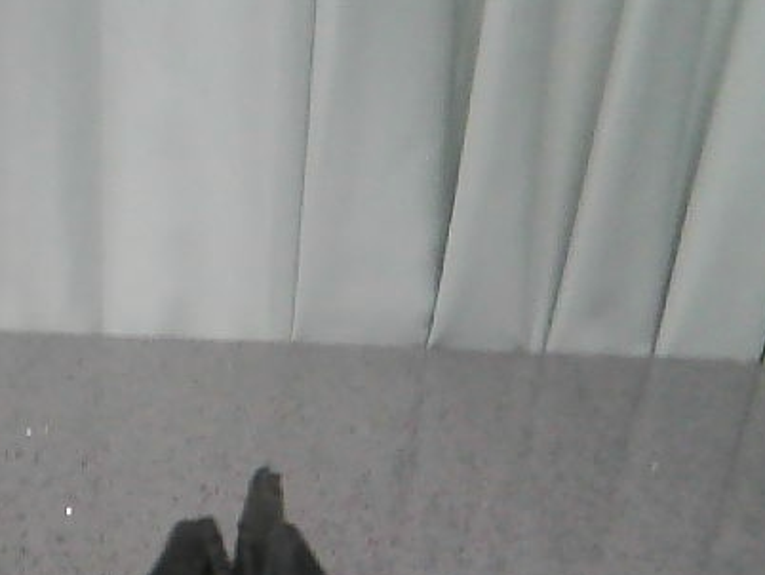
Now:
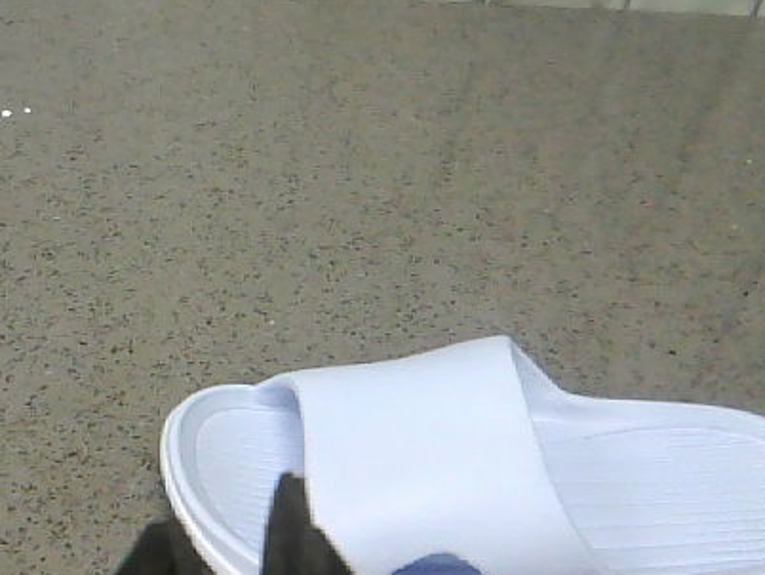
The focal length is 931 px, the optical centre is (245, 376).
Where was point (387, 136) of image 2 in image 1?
[348, 446]
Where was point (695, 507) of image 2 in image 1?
out of view
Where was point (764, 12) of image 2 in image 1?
[659, 353]
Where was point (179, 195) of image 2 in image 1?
[173, 492]
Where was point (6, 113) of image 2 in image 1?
[29, 431]
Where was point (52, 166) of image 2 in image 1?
[65, 471]
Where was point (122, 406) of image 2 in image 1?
out of view
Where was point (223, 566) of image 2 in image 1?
out of view
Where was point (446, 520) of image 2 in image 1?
out of view
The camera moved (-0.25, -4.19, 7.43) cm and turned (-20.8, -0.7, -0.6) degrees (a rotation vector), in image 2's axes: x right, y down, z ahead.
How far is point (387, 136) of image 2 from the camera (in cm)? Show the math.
Match in image 1: (348, 446)
Lens distortion: small
With the camera's turn undone = (348, 446) rotated by (20.8, 0.7, 0.6) degrees = (365, 101)
Shift in y = 101 - 136 = -35 px
Pixels from centre = 101 - 376 = -275 px
Depth = (focal length * move down - pixels from centre * move ahead) / shift = (931 * (-4.19) - (-275) * 7.43) / (-35) = (-3900.89 - (-2043.25)) / (-35) = -1857.64 / (-35) = 53.1 cm
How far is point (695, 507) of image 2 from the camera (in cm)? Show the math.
Match in image 1: out of view, so can't triangulate
Estimated depth ~ 32.5 cm
